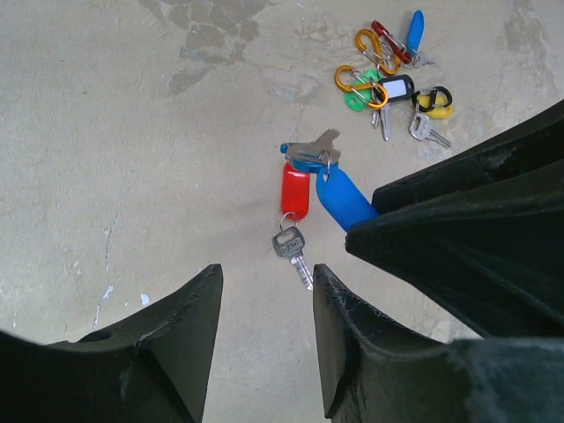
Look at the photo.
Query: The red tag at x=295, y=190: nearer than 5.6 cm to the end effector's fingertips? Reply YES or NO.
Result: NO
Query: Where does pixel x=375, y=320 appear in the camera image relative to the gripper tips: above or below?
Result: below
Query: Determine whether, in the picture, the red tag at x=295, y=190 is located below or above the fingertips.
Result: above
